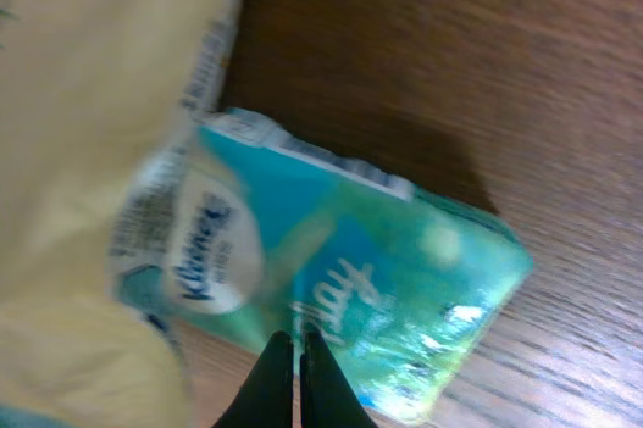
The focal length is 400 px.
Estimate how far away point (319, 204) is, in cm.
8.5
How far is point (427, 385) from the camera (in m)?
0.091
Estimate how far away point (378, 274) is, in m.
0.085
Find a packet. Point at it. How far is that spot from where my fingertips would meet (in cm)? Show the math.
Where the fingertips would meet: at (294, 352), depth ≈ 9.5 cm
Packet: at (314, 243), depth ≈ 8.7 cm
Ahead = object depth − fingertip depth = 8.7 − 9.5 = -0.8 cm
Right of the fingertips ≈ 0.4 cm
Down from the fingertips ≈ -2.7 cm
Total distance = √(ahead² + right² + down²) = √((-0.8)² + 0.4² + (-2.7)²) = 2.8 cm
